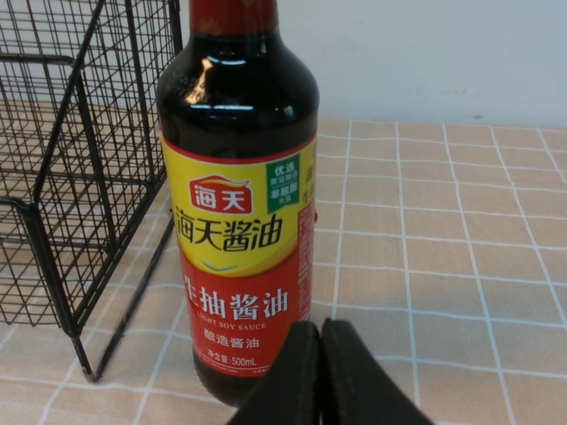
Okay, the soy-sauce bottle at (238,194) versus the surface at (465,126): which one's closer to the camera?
The soy-sauce bottle at (238,194).
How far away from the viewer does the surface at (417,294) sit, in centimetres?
37.3 centimetres.
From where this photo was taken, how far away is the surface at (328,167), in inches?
20.3 inches.
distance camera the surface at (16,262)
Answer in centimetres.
39.9 centimetres.
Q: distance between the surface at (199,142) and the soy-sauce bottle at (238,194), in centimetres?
2.5 centimetres.
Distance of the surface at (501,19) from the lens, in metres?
0.533 metres.
